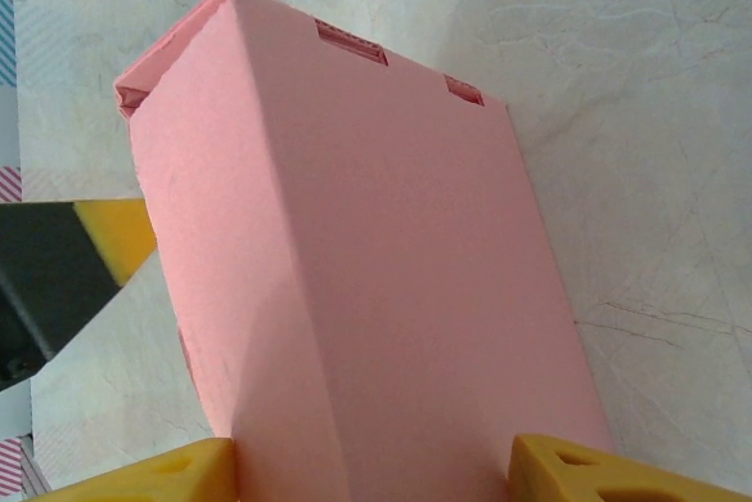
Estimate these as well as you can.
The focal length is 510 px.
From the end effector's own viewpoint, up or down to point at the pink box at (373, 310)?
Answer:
up
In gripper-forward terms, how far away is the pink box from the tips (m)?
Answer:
0.006 m
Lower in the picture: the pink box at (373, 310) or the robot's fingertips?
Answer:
the robot's fingertips
